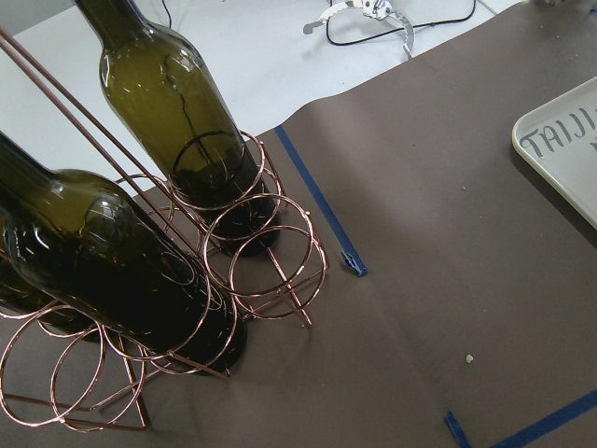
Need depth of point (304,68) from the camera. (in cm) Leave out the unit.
81.0

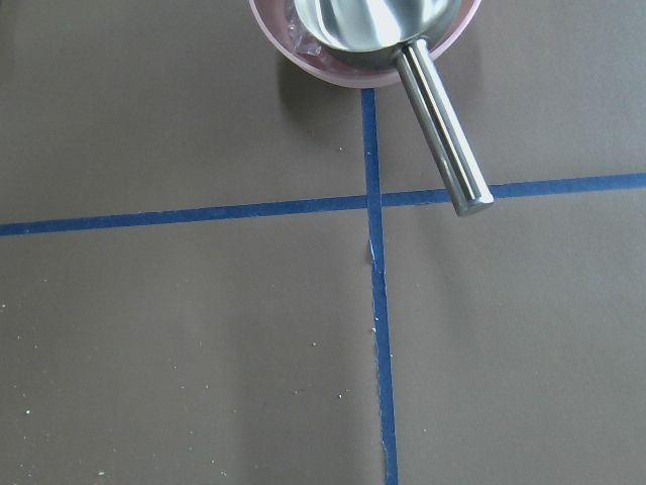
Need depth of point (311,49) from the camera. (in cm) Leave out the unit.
29.5

